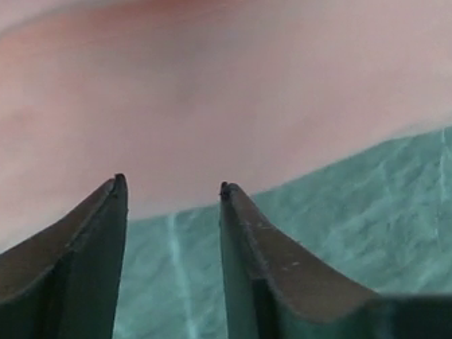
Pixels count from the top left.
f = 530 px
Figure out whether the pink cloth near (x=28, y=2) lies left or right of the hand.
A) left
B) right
A
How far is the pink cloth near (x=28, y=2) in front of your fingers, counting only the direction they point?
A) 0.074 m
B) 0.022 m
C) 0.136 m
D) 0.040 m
A
